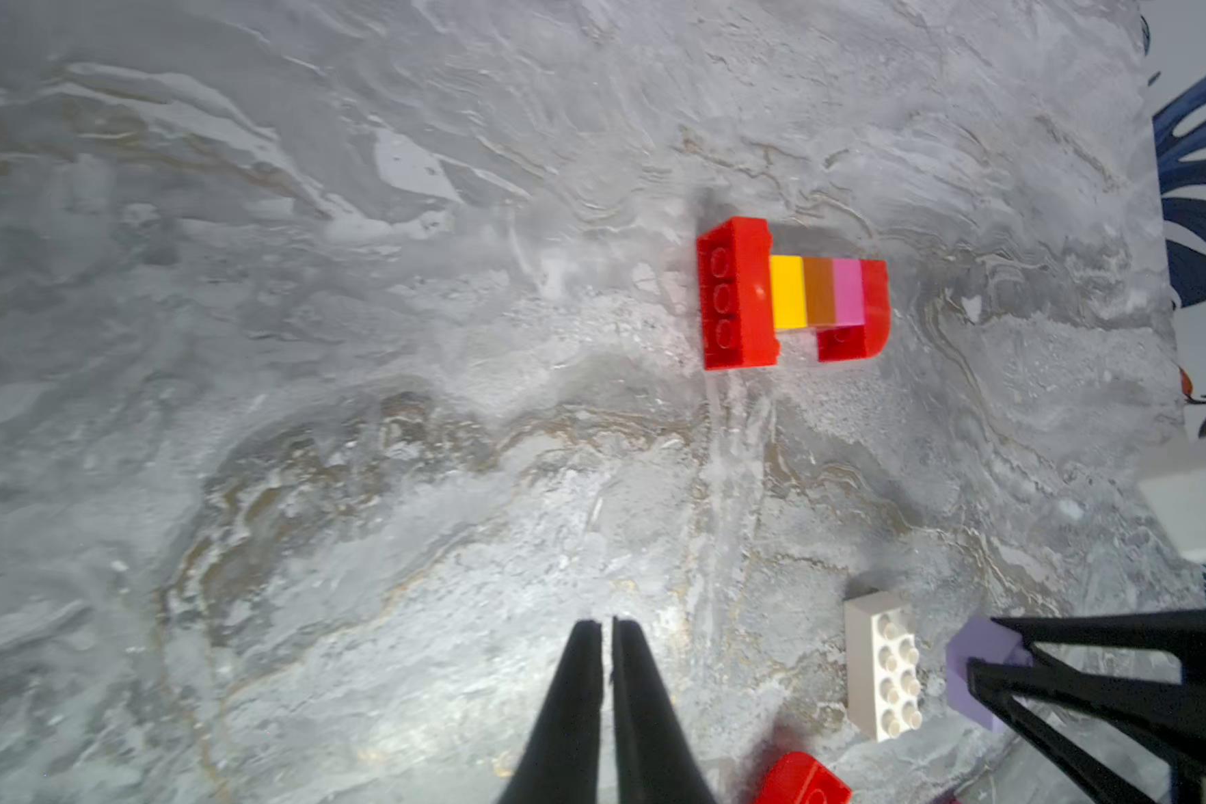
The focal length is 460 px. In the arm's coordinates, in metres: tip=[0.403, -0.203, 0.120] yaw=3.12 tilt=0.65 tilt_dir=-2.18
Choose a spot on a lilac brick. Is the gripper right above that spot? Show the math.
Lilac brick: pixel (986, 642)
Where the gripper would land: (512, 530)
Gap right in the image ≈ 0.224 m
Gap up in the image ≈ -0.060 m
Image right, in the arm's axes = (cos(yaw), sin(yaw)) = (cos(3.12), sin(3.12)) = (-1.000, 0.022)
Image up, in the arm's axes = (-sin(yaw), cos(yaw)) = (-0.022, -1.000)
Move = gap right × image right + gap up × image up = 0.224 × (-1.000, 0.022) + (-0.060) × (-0.022, -1.000) = (-0.223, 0.065) m
Goal = tip + move = (0.403, -0.203) + (-0.223, 0.065) = (0.180, -0.138) m
Length of the move = √((-0.223)² + 0.065²) = 0.232 m
Lined up (within 0.02 m)? 0.232 ≥ 0.02, so no
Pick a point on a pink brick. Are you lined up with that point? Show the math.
Pink brick: pixel (850, 309)
Where the gripper would land: (512, 530)
Gap right in the image ≈ 0.160 m
Gap up in the image ≈ 0.094 m
Image right, in the arm's axes = (cos(yaw), sin(yaw)) = (cos(3.12), sin(3.12)) = (-1.000, 0.022)
Image up, in the arm's axes = (-sin(yaw), cos(yaw)) = (-0.022, -1.000)
Move = gap right × image right + gap up × image up = 0.160 × (-1.000, 0.022) + 0.094 × (-0.022, -1.000) = (-0.162, -0.090) m
Goal = tip + move = (0.403, -0.203) + (-0.162, -0.090) = (0.241, -0.293) m
Length of the move = √((-0.162)² + (-0.090)²) = 0.185 m
Lined up (within 0.02 m)? 0.185 ≥ 0.02, so no
